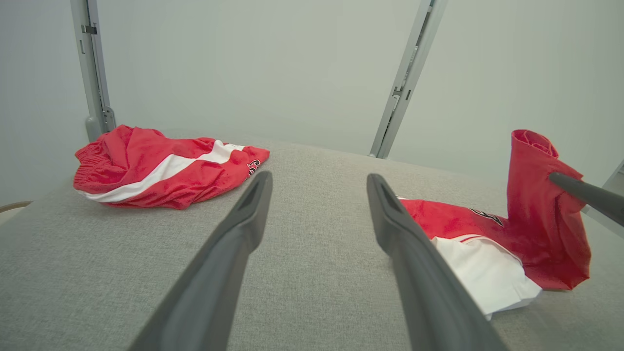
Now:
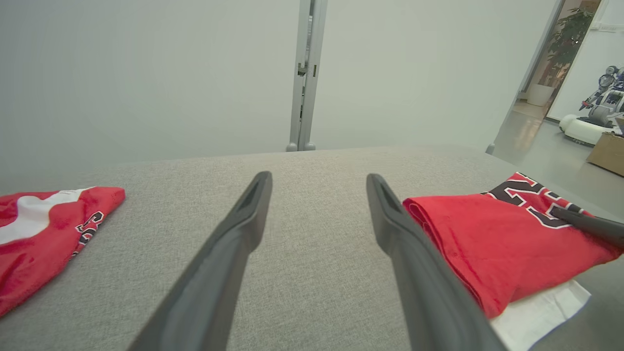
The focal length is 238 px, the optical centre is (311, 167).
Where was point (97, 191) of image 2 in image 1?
[254, 149]
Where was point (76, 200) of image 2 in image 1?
[241, 150]
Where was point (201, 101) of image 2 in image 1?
[308, 105]
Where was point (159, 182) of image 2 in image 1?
[286, 153]
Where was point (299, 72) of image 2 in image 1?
[394, 94]
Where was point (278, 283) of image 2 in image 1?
[365, 231]
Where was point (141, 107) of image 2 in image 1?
[264, 102]
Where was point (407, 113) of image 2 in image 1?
[493, 151]
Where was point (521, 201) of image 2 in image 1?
moved
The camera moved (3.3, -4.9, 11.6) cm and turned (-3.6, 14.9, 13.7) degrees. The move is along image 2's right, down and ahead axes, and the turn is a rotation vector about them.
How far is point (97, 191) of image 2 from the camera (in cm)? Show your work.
Same point in image 1: (254, 149)
Lens distortion: too large to triangulate
Estimated depth ≈ 26.7 cm
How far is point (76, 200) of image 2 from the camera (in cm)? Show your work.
Same point in image 1: (241, 150)
Lens distortion: too large to triangulate
Estimated depth ≈ 25.8 cm
